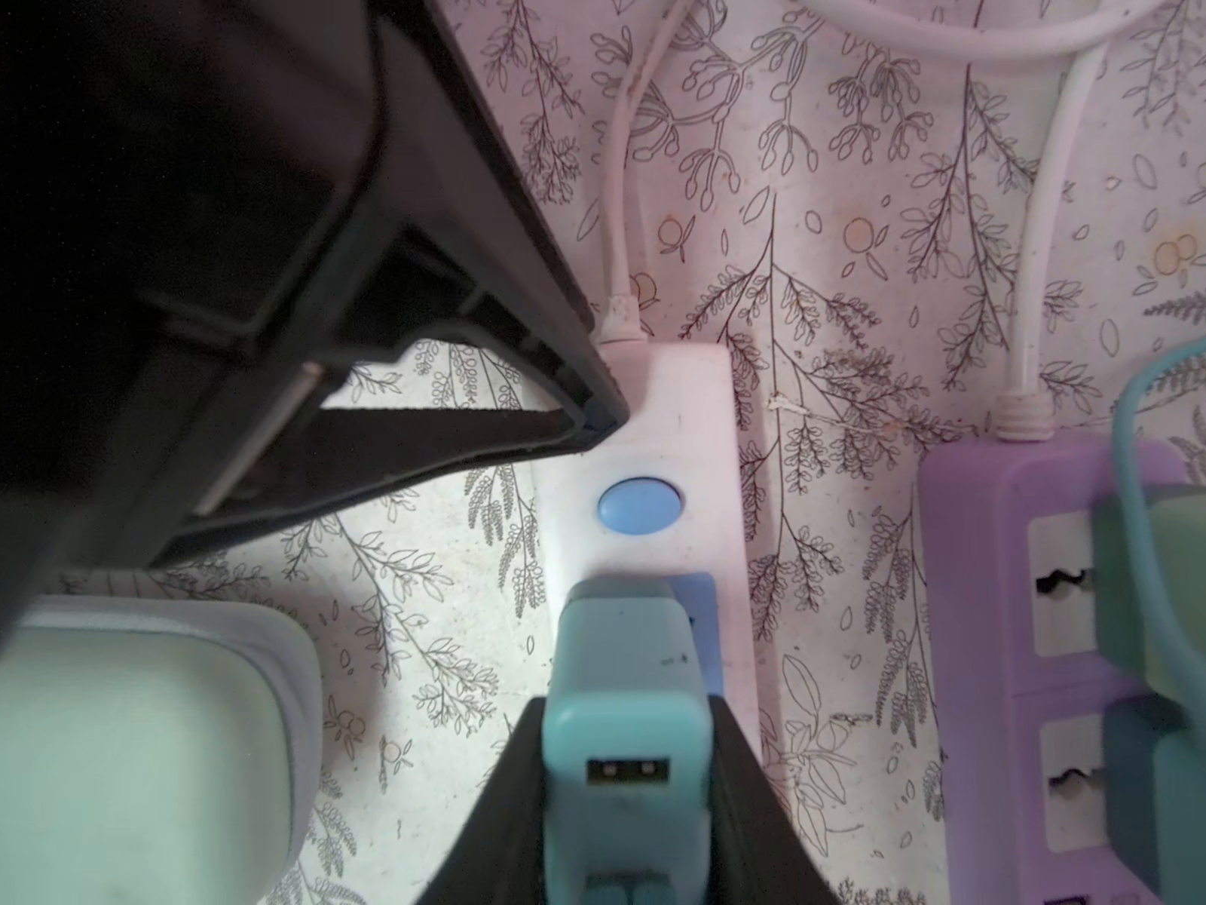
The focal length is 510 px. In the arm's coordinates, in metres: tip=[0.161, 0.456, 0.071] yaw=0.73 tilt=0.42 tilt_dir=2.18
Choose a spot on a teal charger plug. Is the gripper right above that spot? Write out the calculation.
Teal charger plug: at (629, 711)
Where the gripper would land: (622, 730)
Offset right in the image ~ -0.001 m
Offset up in the image ~ 0.013 m
Image right, in the arm's axes = (cos(yaw), sin(yaw)) = (cos(0.73), sin(0.73)) = (0.745, 0.667)
Image up, in the arm's axes = (-sin(yaw), cos(yaw)) = (-0.667, 0.745)
Move = offset right * image right + offset up * image up = -0.001 * (0.745, 0.667) + 0.013 * (-0.667, 0.745) = (-0.009, 0.009) m
New position = tip + move = (0.161, 0.456) + (-0.009, 0.009) = (0.152, 0.465) m
Length of the move = sqrt((-0.009)**2 + 0.009**2) = 0.013 m
Lined up (within 0.02 m)? 0.013 < 0.02, so yes
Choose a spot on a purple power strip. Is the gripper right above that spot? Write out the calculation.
Purple power strip: at (991, 485)
Where the gripper would land: (622, 730)
Offset right in the image ~ 0.093 m
Offset up in the image ~ 0.039 m
Image right, in the arm's axes = (cos(yaw), sin(yaw)) = (cos(0.73), sin(0.73)) = (0.745, 0.667)
Image up, in the arm's axes = (-sin(yaw), cos(yaw)) = (-0.667, 0.745)
Move = offset right * image right + offset up * image up = 0.093 * (0.745, 0.667) + 0.039 * (-0.667, 0.745) = (0.043, 0.091) m
New position = tip + move = (0.161, 0.456) + (0.043, 0.091) = (0.204, 0.547) m
Length of the move = sqrt(0.043**2 + 0.091**2) = 0.101 m
Lined up (within 0.02 m)? 0.101 >= 0.02, so no
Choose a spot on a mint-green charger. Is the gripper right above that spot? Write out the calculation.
Mint-green charger: at (117, 762)
Where the gripper would land: (622, 730)
Offset right in the image ~ -0.106 m
Offset up in the image ~ -0.014 m
Image right, in the arm's axes = (cos(yaw), sin(yaw)) = (cos(0.73), sin(0.73)) = (0.745, 0.667)
Image up, in the arm's axes = (-sin(yaw), cos(yaw)) = (-0.667, 0.745)
Move = offset right * image right + offset up * image up = -0.106 * (0.745, 0.667) + (-0.014) * (-0.667, 0.745) = (-0.070, -0.081) m
New position = tip + move = (0.161, 0.456) + (-0.070, -0.081) = (0.091, 0.375) m
Length of the move = sqrt((-0.070)**2 + (-0.081)**2) = 0.107 m
Lined up (within 0.02 m)? 0.107 >= 0.02, so no
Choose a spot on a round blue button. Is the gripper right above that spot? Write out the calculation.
Round blue button: at (639, 504)
Where the gripper would land: (622, 730)
Offset right in the image ~ 0.005 m
Offset up in the image ~ 0.036 m
Image right, in the arm's axes = (cos(yaw), sin(yaw)) = (cos(0.73), sin(0.73)) = (0.745, 0.667)
Image up, in the arm's axes = (-sin(yaw), cos(yaw)) = (-0.667, 0.745)
Move = offset right * image right + offset up * image up = 0.005 * (0.745, 0.667) + 0.036 * (-0.667, 0.745) = (-0.020, 0.030) m
New position = tip + move = (0.161, 0.456) + (-0.020, 0.030) = (0.141, 0.486) m
Length of the move = sqrt((-0.020)**2 + 0.030**2) = 0.036 m
Lined up (within 0.02 m)? 0.036 >= 0.02, so no
